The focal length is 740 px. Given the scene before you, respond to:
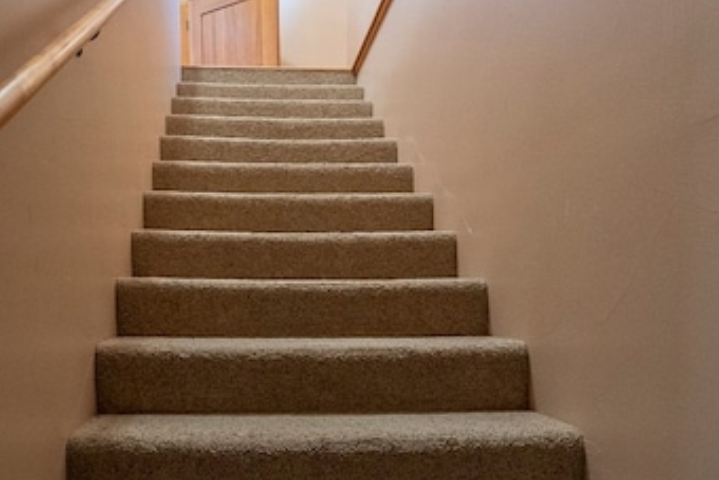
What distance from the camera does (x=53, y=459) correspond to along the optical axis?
1299 millimetres

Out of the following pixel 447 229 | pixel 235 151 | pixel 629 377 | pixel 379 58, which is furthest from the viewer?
pixel 379 58

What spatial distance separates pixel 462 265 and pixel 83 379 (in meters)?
1.13

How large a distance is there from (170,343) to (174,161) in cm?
126

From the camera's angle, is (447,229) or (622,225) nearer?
(622,225)

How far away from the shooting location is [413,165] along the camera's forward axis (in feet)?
9.28

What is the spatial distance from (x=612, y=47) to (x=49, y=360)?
1.15m

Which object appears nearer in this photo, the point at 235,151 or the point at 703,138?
the point at 703,138

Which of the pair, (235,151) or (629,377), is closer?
(629,377)

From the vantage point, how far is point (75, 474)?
1380mm

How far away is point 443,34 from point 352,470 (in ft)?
5.54

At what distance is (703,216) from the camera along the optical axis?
1.04m

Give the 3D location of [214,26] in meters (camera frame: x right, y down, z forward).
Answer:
(-1.15, -1.70, 6.16)

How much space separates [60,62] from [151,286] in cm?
84

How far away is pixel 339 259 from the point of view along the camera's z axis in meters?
2.21

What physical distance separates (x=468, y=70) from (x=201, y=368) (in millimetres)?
1228

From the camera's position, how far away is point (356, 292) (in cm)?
196

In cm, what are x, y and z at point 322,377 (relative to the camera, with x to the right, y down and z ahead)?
(-8, 31, 166)

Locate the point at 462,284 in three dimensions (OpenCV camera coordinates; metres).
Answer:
(0.29, 0.12, 2.01)

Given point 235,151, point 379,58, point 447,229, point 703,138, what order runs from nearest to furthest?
point 703,138 → point 447,229 → point 235,151 → point 379,58

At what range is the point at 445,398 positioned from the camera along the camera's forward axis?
168cm

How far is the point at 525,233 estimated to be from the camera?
5.78 feet

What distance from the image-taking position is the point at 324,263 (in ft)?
7.23
